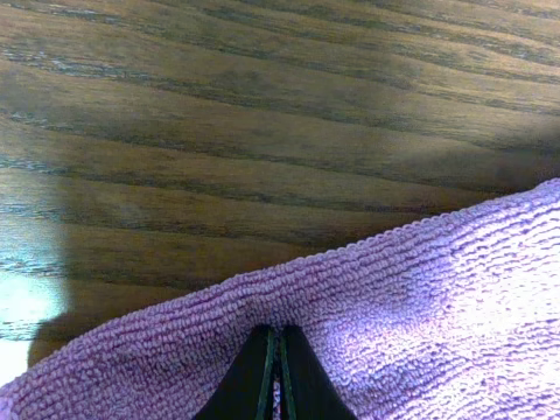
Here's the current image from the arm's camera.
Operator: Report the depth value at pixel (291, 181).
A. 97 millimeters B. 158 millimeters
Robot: A
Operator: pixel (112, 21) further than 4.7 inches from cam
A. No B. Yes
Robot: A
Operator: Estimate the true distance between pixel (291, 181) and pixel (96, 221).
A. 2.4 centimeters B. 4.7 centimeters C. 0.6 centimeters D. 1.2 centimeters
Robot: B
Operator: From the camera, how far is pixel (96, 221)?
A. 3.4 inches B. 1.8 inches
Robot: A
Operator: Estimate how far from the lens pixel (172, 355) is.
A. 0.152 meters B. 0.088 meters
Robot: B
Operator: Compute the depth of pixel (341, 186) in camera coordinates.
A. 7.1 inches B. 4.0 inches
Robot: B
